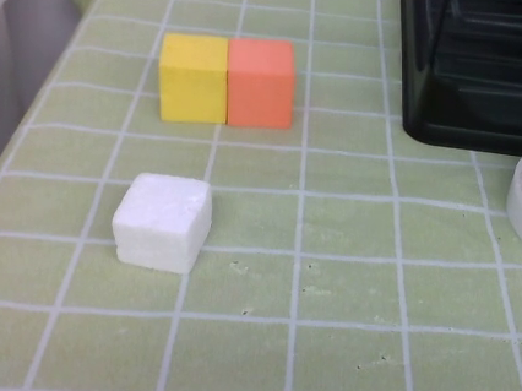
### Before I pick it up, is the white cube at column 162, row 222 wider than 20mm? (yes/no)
Yes

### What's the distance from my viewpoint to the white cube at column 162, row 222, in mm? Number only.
316

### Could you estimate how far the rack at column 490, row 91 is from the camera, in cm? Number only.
41.1

